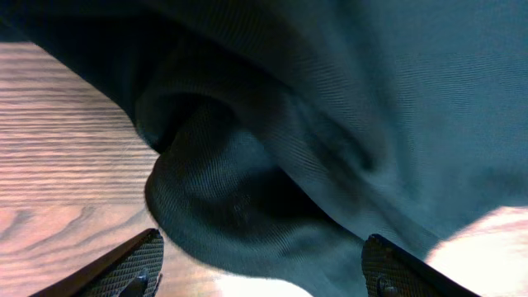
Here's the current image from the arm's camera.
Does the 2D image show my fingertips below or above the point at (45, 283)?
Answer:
above
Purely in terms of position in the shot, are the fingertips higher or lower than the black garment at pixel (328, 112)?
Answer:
lower
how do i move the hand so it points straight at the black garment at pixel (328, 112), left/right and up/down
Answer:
2.7cm to the right, then 3.8cm up
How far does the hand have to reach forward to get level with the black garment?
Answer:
3.3cm
